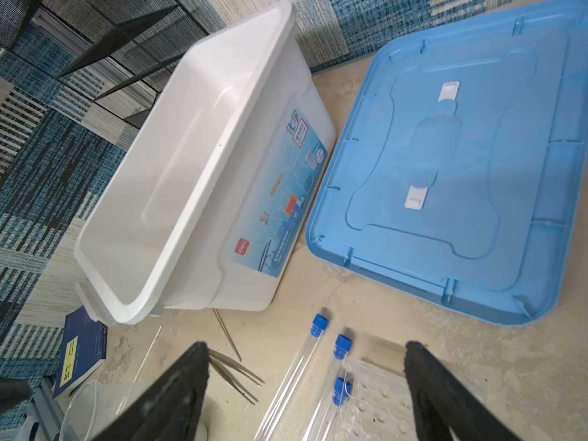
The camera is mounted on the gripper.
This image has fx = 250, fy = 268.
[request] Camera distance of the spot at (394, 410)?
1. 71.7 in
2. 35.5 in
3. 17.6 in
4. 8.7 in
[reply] 4
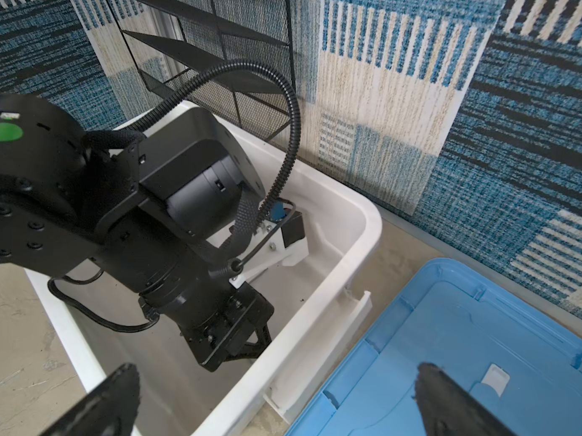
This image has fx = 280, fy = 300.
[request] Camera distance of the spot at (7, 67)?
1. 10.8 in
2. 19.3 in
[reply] 2
